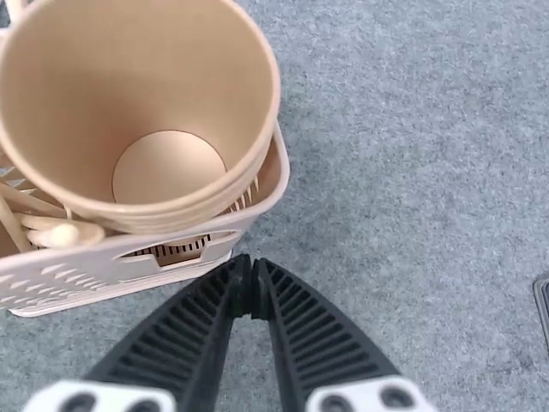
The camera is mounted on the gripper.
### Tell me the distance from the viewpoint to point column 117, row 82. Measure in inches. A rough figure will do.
6 in or so.

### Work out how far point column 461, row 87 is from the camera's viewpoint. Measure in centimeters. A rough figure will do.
The depth is 37 cm.

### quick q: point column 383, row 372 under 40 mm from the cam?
No.

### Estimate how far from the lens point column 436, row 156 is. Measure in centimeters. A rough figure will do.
It's about 34 cm away.

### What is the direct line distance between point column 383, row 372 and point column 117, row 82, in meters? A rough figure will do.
0.13 m or so.

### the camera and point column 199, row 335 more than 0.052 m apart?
Yes.

